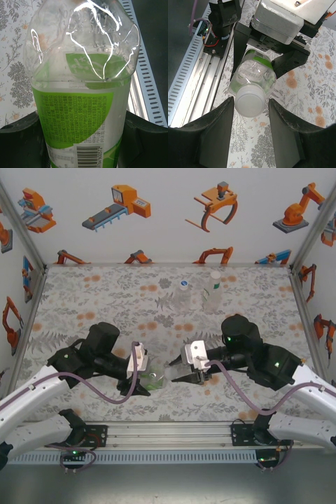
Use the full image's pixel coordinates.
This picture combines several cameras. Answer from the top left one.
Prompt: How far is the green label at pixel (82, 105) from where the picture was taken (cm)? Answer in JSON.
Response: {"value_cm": 6.1}

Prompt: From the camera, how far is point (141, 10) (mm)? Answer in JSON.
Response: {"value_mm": 400}

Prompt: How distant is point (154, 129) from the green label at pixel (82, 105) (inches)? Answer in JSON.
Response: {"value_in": 1.6}

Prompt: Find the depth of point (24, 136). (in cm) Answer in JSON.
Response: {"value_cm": 6.5}

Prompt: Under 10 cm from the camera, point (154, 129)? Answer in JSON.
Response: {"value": true}

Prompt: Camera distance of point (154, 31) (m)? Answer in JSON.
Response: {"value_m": 0.383}

